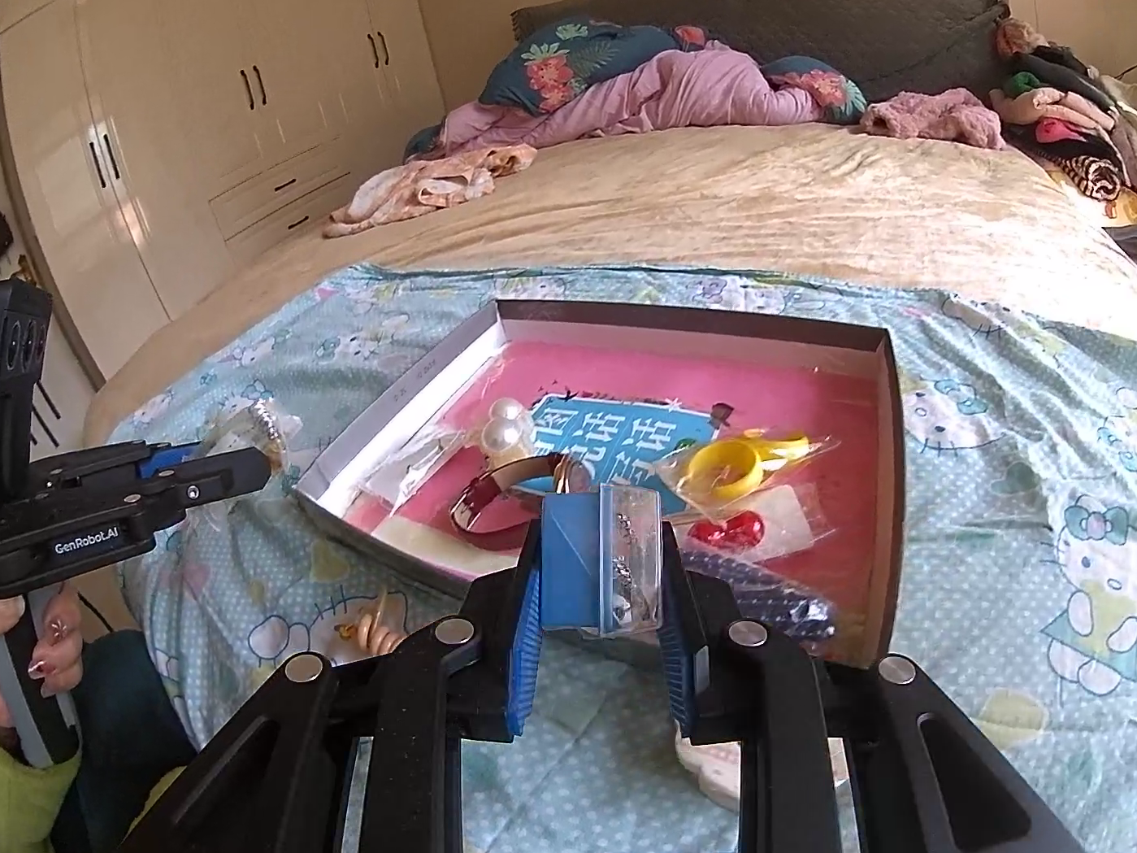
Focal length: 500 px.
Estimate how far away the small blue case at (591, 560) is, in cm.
10.1
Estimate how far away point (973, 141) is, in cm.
87.0
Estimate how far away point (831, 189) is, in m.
0.64
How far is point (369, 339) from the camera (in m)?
0.47
